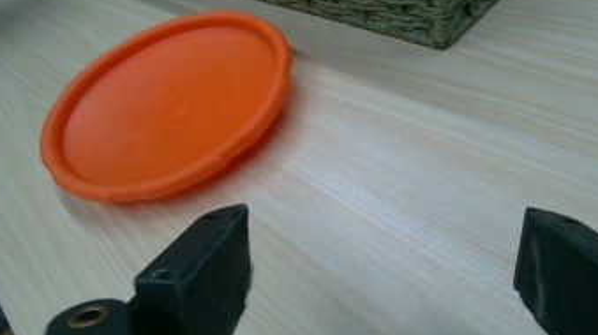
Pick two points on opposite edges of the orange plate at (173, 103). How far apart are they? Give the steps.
Physical size ≈ 14.4 cm
Opposite edges: (48, 167), (288, 47)
Size in pixels = √((288 - 48)² + (167 - 47)²) = 268 px
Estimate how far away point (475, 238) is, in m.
0.149
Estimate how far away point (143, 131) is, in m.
0.227
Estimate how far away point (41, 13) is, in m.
0.406
